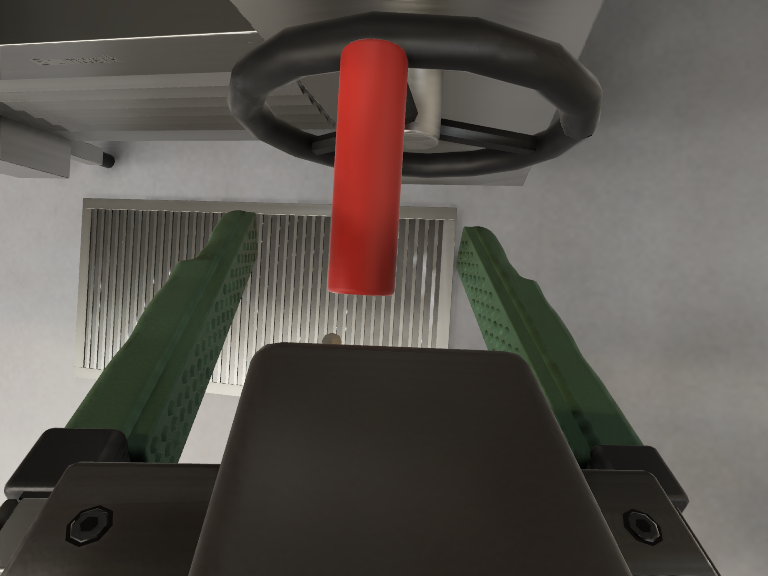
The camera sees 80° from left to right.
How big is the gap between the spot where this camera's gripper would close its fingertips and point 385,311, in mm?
593

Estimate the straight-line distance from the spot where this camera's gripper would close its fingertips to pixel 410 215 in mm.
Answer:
590

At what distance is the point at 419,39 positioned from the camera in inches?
6.11

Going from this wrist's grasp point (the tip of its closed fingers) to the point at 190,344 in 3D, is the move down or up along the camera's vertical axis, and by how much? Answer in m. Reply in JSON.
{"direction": "down", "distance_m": 0.029}

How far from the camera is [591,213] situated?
69.6cm

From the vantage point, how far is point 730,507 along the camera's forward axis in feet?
2.160

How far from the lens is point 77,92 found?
1.713 ft

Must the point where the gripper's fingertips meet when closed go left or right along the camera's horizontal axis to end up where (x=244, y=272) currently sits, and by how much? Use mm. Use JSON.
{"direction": "left", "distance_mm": 34}

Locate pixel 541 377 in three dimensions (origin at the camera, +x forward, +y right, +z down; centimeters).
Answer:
(9.9, 3.4, 1.9)

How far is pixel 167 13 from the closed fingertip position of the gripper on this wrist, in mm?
353

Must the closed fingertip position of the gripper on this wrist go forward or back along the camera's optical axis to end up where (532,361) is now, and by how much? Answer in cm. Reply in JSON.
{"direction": "back", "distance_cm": 6.4}

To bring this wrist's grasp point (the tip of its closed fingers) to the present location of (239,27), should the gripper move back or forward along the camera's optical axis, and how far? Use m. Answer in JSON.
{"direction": "forward", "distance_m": 0.208}

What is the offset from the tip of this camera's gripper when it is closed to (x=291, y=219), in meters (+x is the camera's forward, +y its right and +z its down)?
(0.623, -0.150, -0.100)

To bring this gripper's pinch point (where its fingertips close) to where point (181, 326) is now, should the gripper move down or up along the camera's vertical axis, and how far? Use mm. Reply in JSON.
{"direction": "down", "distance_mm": 26}

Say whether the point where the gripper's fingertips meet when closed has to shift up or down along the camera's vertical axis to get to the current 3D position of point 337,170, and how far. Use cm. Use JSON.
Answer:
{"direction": "up", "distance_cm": 2.3}

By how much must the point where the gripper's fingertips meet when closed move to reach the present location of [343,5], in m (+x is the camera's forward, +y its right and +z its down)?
(0.060, -0.011, -0.122)

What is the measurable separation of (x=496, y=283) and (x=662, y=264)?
66.2 centimetres

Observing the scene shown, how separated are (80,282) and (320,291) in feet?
1.564

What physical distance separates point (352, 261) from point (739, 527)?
0.801 metres

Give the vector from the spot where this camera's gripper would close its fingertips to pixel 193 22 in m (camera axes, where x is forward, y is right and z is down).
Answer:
(0.216, -0.150, -0.203)
